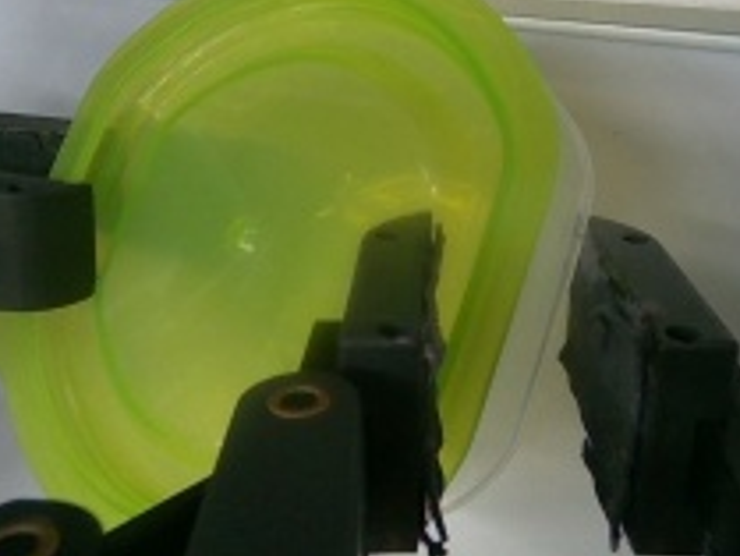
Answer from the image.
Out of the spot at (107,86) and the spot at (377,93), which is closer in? spot at (377,93)
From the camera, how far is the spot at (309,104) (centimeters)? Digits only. 12.1
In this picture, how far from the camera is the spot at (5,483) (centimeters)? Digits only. 23.1
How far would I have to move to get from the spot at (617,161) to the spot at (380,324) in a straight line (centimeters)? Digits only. 10.3
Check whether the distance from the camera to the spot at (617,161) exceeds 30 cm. no
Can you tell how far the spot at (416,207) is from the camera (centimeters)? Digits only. 10.7
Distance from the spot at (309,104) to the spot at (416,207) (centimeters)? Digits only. 2.7
